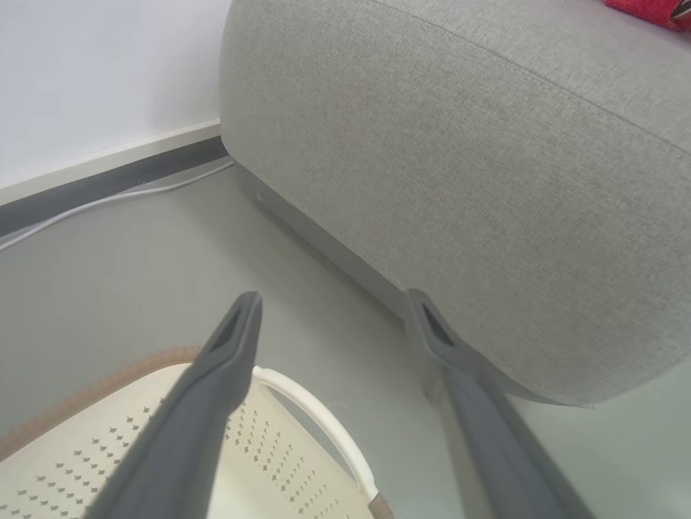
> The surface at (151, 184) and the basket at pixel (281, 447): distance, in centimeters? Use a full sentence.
Between the surface at (151, 184) and the basket at pixel (281, 447), the distance is 49.6 cm.
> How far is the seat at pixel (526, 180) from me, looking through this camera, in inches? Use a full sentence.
The distance from the camera to the seat at pixel (526, 180) is 9.8 in.
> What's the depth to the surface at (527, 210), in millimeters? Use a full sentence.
Along the camera's viewing axis, the surface at (527, 210) is 255 mm out.
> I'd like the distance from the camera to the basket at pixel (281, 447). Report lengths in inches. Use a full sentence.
The basket at pixel (281, 447) appears at a camera distance of 10.0 in.
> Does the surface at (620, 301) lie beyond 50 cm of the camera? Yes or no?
no
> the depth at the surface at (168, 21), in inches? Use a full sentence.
The surface at (168, 21) sits 18.3 in from the camera.
